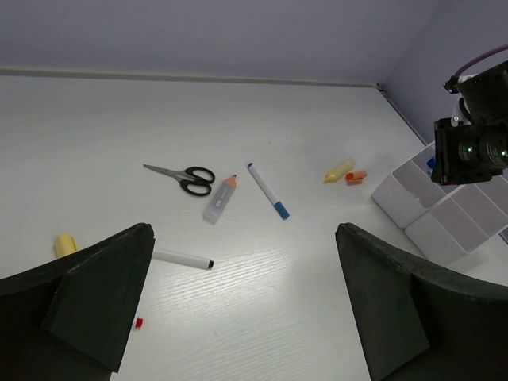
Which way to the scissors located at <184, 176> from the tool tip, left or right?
left
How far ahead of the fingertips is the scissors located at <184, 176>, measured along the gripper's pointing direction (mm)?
262 mm
